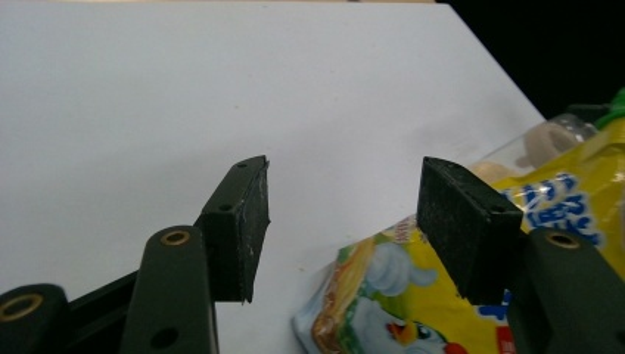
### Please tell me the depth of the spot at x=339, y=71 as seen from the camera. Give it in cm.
34.5 cm

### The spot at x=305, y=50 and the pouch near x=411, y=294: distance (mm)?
270 mm

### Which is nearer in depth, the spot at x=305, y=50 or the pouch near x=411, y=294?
The pouch near x=411, y=294

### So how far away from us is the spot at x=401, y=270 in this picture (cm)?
15.1 cm

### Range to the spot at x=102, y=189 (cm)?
18.6 cm

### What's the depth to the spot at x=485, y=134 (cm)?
42.7 cm

